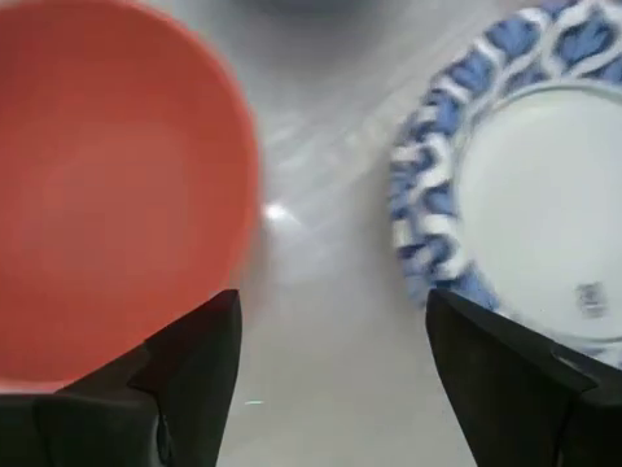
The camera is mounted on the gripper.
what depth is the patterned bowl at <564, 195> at 23.3 cm
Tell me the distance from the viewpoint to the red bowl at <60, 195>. 22.1 cm
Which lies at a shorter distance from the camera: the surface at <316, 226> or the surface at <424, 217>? The surface at <424, 217>
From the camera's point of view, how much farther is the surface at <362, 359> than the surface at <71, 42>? 4.6 cm
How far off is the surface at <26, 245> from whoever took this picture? 21.0 cm
